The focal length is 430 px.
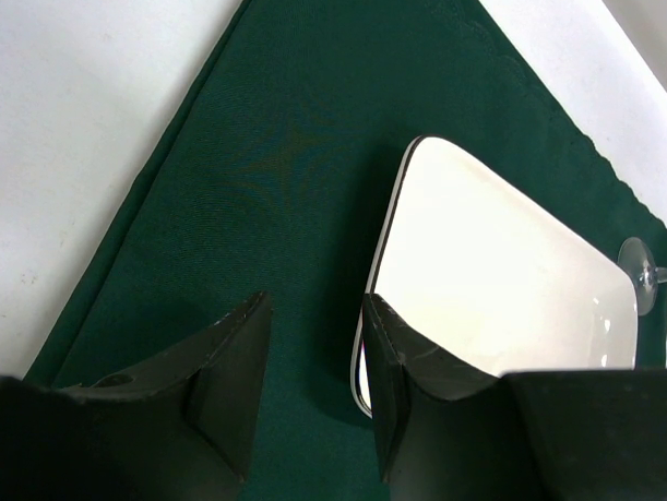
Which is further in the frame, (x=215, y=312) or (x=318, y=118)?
(x=318, y=118)

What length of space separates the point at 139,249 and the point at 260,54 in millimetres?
112

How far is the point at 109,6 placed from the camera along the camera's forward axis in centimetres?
18.5

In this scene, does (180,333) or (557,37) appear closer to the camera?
(180,333)

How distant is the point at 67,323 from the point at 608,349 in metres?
0.36

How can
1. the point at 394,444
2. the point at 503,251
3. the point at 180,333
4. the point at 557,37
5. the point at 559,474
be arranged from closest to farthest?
the point at 559,474
the point at 394,444
the point at 180,333
the point at 503,251
the point at 557,37

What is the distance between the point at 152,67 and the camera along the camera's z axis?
0.625 feet

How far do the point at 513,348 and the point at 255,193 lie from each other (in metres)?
0.19

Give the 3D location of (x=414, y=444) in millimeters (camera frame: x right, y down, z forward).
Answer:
(12, 30, 64)

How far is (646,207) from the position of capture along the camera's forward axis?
0.43 meters

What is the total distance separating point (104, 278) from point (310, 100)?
13.2cm

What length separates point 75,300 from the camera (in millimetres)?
159

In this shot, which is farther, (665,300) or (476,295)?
(665,300)

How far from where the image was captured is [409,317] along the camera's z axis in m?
0.23

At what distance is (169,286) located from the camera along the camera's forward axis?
0.17 m

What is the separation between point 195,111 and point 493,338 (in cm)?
21.0

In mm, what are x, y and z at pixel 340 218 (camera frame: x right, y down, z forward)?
(4, -17, 227)

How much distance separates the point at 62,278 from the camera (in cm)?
16.3

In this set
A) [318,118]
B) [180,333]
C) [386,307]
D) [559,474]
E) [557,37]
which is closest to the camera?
[559,474]

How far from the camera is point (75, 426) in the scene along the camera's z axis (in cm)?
4.3

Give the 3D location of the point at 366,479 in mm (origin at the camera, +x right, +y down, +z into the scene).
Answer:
(17, 116, 212)

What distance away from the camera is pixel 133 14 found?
7.45 inches

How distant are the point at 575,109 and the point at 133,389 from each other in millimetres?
425
